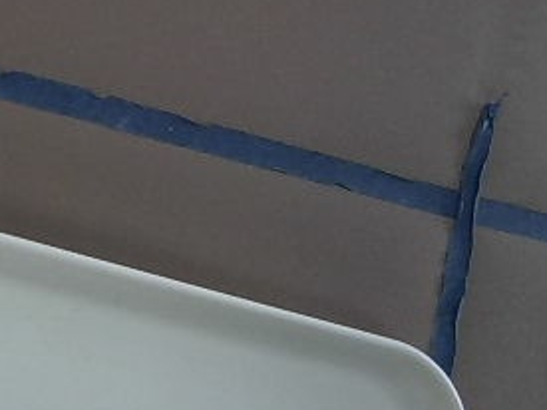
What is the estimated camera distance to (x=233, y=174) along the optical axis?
11.82 inches

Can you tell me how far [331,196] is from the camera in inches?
12.31

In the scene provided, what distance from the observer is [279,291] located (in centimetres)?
30.5

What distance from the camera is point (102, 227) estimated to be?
0.283 meters

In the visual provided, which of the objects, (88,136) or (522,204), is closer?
(88,136)

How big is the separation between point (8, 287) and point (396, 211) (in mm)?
132

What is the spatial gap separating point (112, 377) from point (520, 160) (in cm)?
16.3

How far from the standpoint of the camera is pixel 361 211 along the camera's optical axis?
317 mm

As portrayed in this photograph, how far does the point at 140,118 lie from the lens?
289mm

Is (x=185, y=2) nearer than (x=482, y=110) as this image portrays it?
Yes

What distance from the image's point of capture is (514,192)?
0.339 meters

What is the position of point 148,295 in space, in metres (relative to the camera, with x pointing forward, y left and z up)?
(0.283, 0.038, -0.028)

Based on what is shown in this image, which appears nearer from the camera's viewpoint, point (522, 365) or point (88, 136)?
point (88, 136)

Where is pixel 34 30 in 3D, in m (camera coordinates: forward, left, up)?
(0.277, 0.073, 0.054)

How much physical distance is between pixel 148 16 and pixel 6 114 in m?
0.055

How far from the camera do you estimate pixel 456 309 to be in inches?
12.96

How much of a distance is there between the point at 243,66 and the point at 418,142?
0.222 ft

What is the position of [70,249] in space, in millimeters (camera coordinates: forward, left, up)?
(279, 62, -14)

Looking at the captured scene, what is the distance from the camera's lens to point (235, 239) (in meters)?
0.300

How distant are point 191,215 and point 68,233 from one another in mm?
40

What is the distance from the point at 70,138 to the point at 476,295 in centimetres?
15.0
